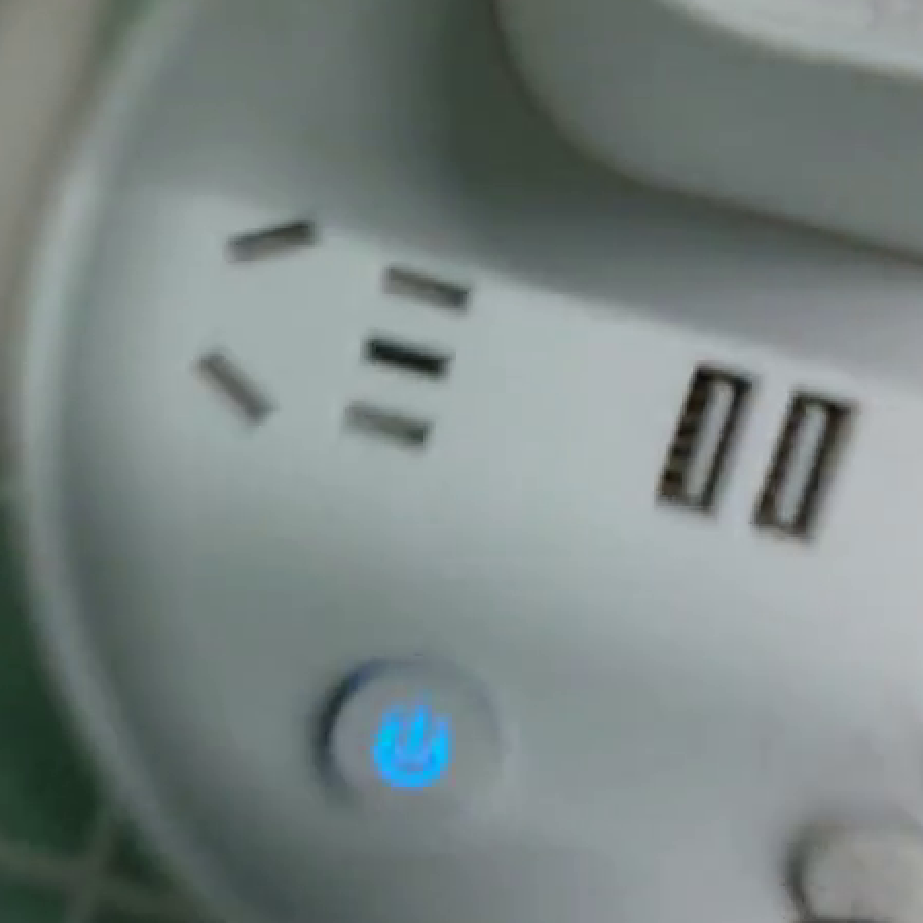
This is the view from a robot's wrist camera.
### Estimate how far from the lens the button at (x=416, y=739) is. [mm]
The button at (x=416, y=739) sits 170 mm from the camera.

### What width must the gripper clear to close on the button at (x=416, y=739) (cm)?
In reality, the button at (x=416, y=739) is 1.6 cm wide.

